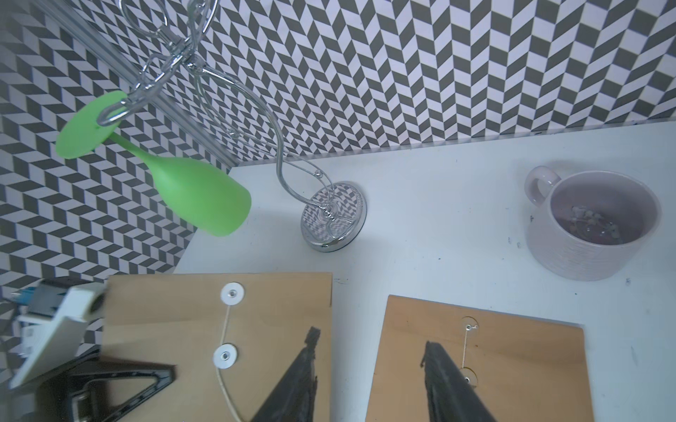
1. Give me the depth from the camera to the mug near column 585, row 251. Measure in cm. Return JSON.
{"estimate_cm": 24.3}
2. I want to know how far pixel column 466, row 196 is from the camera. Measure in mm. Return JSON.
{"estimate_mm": 401}
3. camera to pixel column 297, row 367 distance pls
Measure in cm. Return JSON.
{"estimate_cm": 7.6}
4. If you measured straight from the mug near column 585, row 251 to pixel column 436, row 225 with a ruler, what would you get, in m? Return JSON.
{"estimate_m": 0.185}
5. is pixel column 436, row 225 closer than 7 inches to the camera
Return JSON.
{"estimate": false}
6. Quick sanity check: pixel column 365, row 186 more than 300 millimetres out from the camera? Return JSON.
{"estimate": true}
